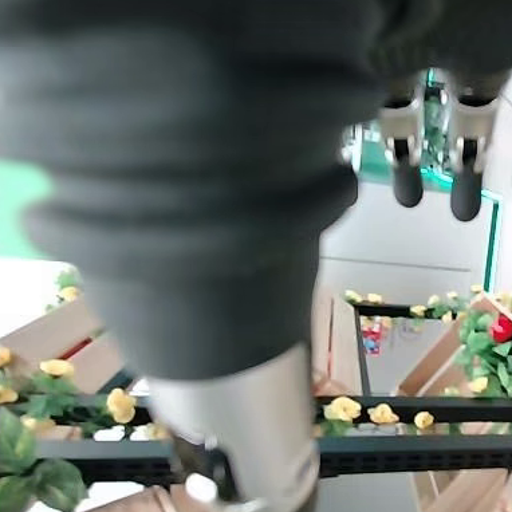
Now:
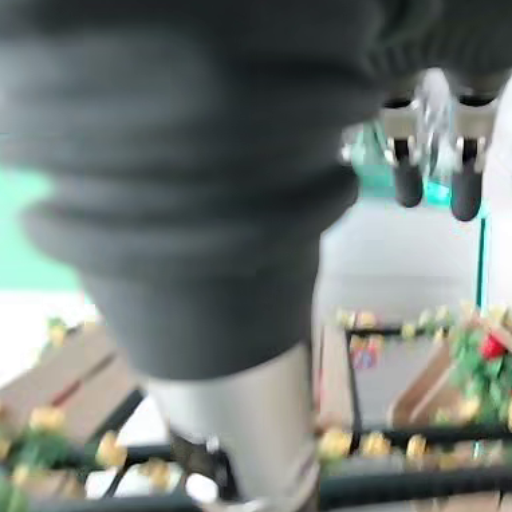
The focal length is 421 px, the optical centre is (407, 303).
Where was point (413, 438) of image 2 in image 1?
[420, 415]
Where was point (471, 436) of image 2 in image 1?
[478, 416]
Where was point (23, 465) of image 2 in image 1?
[31, 414]
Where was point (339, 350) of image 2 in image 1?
[348, 322]
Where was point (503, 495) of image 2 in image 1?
[510, 473]
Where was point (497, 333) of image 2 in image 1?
[507, 317]
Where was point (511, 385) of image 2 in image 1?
out of view
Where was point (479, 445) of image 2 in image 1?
[486, 425]
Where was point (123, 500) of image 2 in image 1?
[133, 451]
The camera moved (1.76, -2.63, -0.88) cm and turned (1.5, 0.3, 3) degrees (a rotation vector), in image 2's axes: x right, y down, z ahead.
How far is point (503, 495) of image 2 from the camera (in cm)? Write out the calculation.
In image 1: (510, 473)
Lens distortion: small
With the camera's turn undone = (510, 473) rotated by (-1.5, -0.3, -3) degrees = (518, 480)
Parallax in x = 518 - 503 = 15 px
Pixels from centre = 518 - 407 = 111 px
Depth = (focal length × move right - pixels from centre × move ahead) / parallax = (421 × 1.76 - 111 × (-0.88)) / 15 = (740.96 - (-97.68)) / 15 = 838.64 / 15 = 55.9 cm
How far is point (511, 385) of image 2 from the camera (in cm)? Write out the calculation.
In image 1: out of view, so can't triangulate
Depth by eye ≈ 89.4 cm
